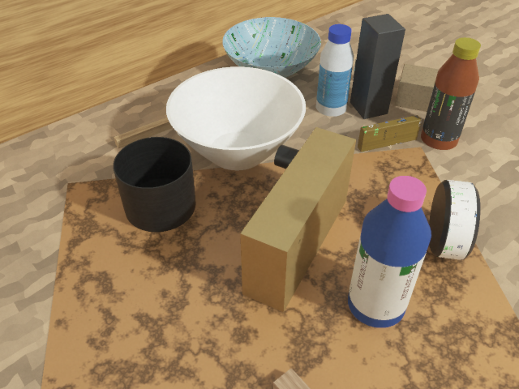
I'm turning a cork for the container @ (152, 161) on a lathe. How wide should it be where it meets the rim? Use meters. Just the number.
0.09
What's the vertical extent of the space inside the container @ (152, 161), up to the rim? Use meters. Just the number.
0.07
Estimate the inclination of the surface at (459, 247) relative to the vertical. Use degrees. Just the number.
4
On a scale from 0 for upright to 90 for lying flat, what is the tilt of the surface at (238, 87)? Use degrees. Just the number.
30
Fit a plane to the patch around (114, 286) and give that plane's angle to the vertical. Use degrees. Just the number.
90
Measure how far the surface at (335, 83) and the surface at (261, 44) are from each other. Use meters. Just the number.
0.21
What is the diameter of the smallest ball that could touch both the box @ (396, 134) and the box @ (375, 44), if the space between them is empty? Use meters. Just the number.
0.05
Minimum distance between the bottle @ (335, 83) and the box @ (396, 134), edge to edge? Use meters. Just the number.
0.07
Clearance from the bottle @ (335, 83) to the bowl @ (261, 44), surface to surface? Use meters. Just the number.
0.04
